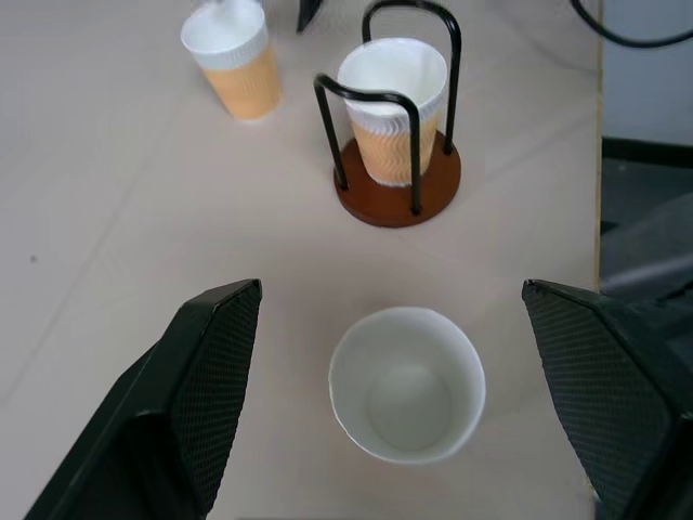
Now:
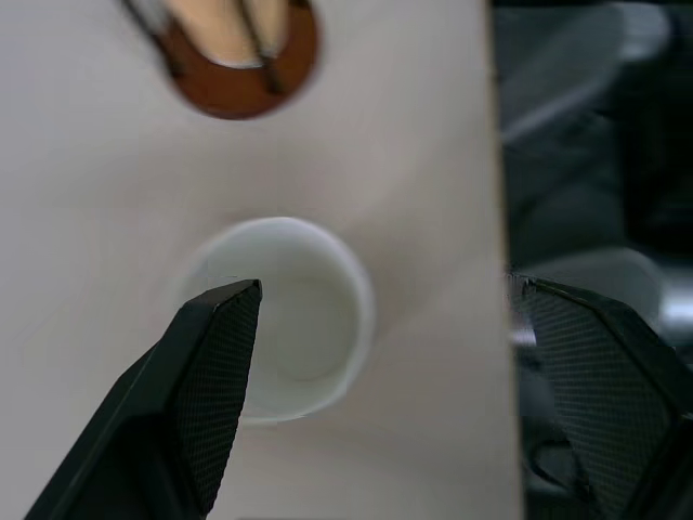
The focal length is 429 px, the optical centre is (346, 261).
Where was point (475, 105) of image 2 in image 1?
[585, 249]
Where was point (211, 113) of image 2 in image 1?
[364, 219]
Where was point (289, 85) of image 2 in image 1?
[430, 209]
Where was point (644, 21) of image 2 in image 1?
out of view
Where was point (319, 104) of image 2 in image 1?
[451, 227]
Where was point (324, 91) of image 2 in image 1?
[456, 217]
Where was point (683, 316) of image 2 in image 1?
out of view
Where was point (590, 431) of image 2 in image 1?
on the gripper
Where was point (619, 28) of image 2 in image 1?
out of view
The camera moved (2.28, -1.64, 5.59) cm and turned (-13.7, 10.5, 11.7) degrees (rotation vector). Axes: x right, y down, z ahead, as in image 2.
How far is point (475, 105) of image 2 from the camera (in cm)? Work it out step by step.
Same point in image 1: (585, 249)
Lens distortion: small
Corrected for the turn = (585, 249) rotated by (13.7, -10.5, -11.7) degrees = (482, 110)
Disparity in x = 482 - 475 = 7 px, too small to triangulate
Depth by eye: about 26.2 cm
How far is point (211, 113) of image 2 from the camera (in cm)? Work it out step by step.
Same point in image 1: (364, 219)
Lens distortion: small
Corrected for the turn = (364, 219) rotated by (13.7, -10.5, -11.7) degrees = (263, 116)
Disparity in x = 263 - 211 = 52 px
Pixels from centre = 263 - 346 = -83 px
Depth = (focal length * move right - pixels from centre * move ahead) / disparity = (429 * 2.28 - (-83) * 5.59) / 52 = (978.12 - (-463.97)) / 52 = 1442.09 / 52 = 27.7 cm
